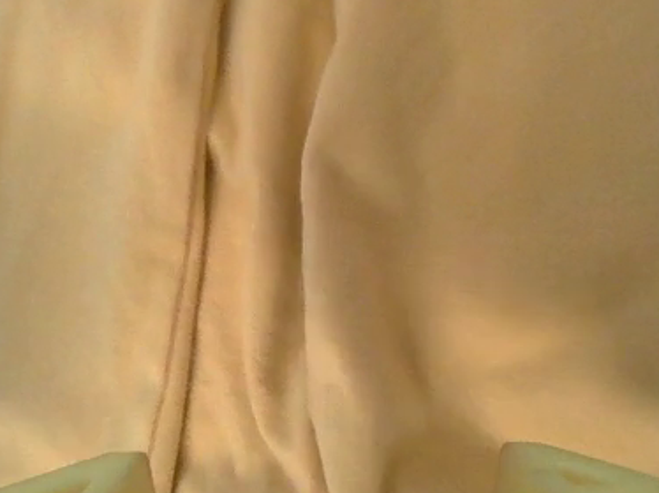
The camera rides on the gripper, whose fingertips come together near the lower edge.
How far forward must the end effector still travel before its fingertips draw level with the cloth at column 353, row 141? [centimetres]
About 8.0 centimetres, forward only.
sideways and vertical correction to aim the gripper at the cloth at column 353, row 141? [centimetres]
Just 0.7 centimetres to the right and 2.1 centimetres up.
